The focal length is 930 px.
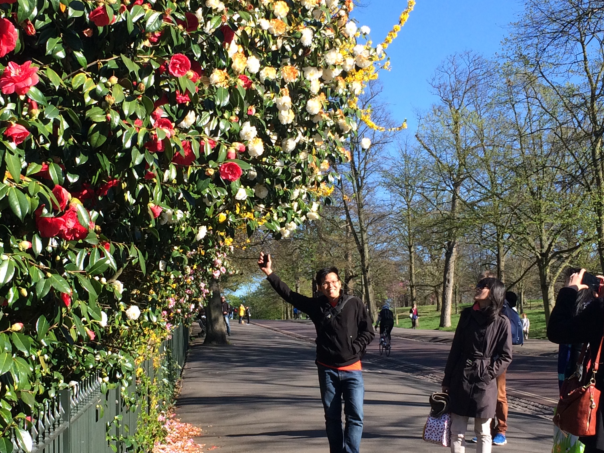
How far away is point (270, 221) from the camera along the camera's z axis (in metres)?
6.34

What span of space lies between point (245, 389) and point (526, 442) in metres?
6.96

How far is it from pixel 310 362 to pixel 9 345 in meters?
21.3

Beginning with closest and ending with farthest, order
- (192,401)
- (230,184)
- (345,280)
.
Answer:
1. (230,184)
2. (345,280)
3. (192,401)

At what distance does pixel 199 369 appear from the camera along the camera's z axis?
21245 mm

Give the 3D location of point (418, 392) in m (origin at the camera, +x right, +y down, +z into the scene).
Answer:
(1.96, 2.82, 15.95)

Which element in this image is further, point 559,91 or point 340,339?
point 559,91

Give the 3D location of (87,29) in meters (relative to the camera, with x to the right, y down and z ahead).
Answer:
(-0.68, -0.62, 2.91)

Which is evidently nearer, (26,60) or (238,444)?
(26,60)

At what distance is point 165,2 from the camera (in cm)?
324

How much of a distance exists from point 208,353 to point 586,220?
1334 cm

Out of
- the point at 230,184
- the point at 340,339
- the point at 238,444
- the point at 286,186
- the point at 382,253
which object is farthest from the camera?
the point at 382,253

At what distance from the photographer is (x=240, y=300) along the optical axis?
34.6 metres

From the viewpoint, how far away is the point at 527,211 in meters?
34.1

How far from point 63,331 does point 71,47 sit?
105cm

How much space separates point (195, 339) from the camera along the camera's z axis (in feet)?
121

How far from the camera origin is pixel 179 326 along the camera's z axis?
15.2 m

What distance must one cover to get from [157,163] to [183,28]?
59 cm

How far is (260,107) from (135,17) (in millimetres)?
1633

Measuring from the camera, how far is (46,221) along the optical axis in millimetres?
2573

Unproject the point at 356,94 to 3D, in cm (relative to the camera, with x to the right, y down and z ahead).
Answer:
(35, -87, 619)

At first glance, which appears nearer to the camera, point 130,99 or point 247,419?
point 130,99

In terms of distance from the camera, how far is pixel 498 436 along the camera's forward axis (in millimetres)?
9770
